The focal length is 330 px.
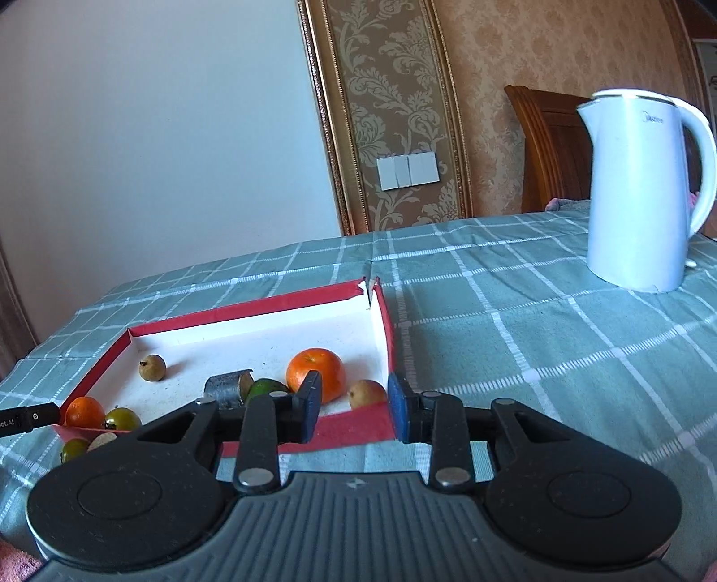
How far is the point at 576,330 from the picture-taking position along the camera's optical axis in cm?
25.9

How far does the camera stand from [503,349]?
265 millimetres

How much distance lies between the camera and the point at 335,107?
773 mm

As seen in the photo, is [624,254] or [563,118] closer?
[624,254]

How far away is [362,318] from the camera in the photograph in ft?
1.150

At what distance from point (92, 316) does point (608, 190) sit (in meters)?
0.925

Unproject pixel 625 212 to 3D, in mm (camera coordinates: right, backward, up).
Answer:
(306, -278, 98)

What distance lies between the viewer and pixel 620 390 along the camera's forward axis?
182 millimetres

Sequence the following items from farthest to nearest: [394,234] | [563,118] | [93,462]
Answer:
[563,118] > [394,234] > [93,462]

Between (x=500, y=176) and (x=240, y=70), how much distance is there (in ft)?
2.881

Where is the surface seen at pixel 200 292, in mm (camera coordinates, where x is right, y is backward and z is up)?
(-273, -552, 12)

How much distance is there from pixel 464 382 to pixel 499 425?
0.172m

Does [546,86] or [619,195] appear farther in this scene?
[546,86]

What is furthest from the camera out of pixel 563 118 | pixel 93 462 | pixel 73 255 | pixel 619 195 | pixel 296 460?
pixel 563 118

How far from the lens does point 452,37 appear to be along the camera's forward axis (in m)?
0.799

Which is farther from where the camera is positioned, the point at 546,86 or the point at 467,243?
the point at 546,86

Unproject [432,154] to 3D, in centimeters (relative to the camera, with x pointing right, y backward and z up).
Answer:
(22.2, -87.8, 41.3)

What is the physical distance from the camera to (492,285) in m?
0.372

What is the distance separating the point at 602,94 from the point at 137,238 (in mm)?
1125

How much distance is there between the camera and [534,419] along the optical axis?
75 millimetres

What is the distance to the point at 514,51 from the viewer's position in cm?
84.8

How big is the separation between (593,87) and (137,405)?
1742 mm

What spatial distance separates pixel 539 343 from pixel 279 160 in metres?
0.809
